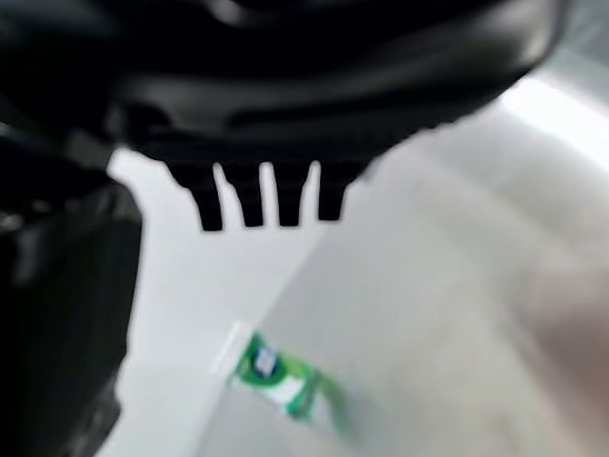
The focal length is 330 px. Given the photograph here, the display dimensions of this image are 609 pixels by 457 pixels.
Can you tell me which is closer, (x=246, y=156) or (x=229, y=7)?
(x=229, y=7)

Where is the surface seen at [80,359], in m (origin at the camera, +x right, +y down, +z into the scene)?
(-0.046, 0.027, 0.068)

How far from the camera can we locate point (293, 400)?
0.912ft

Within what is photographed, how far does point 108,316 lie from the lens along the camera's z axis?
0.073m

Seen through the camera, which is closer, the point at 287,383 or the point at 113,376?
the point at 113,376

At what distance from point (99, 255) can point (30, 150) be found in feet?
0.074

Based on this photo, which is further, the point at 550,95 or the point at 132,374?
the point at 132,374

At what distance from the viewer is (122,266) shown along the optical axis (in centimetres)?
7.4

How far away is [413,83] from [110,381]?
0.308ft

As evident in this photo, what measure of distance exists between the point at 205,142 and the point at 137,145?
1.4 centimetres

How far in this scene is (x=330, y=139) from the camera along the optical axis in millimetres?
68

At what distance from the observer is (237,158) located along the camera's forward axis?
77 millimetres

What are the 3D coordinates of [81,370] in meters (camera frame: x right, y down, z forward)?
(-0.047, 0.030, 0.069)

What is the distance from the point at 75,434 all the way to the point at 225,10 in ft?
0.287

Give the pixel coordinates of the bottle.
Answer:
(279,379)

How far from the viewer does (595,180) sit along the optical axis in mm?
132

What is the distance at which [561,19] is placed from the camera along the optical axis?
51mm

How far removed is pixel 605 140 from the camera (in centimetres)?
13.6
